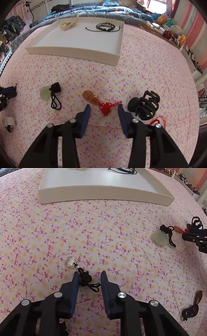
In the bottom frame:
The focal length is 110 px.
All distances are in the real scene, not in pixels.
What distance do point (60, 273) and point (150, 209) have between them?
0.228 metres

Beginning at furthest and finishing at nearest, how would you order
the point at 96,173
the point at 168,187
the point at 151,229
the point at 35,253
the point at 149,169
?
the point at 149,169 → the point at 168,187 → the point at 96,173 → the point at 151,229 → the point at 35,253

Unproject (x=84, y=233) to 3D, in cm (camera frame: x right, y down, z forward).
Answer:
(-2.8, -2.7, 15.5)

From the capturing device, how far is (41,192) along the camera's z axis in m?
0.139

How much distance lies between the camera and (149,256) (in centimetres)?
16.4

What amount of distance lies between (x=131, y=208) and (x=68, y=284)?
188mm

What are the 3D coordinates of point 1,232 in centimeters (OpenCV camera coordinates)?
(-17.5, -3.3, 12.2)

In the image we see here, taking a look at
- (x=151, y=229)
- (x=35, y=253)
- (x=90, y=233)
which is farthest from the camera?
(x=151, y=229)

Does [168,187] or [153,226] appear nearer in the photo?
[153,226]

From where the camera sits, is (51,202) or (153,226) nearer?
(51,202)

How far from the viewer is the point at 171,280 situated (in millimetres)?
155

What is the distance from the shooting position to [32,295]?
10.4 centimetres

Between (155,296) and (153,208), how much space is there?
0.196 m

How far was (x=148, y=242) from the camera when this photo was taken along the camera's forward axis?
17.6 cm

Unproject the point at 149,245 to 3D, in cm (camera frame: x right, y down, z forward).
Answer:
(7.9, -1.1, 17.3)

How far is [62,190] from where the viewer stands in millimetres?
151

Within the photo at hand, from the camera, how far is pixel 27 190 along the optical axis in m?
0.174

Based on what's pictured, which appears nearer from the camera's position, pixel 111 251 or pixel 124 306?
pixel 124 306

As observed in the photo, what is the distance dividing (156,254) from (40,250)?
0.180 m

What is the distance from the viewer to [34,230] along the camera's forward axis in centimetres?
13.9

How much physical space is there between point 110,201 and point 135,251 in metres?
0.111

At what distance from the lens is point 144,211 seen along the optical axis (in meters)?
0.211

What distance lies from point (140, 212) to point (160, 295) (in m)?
0.160
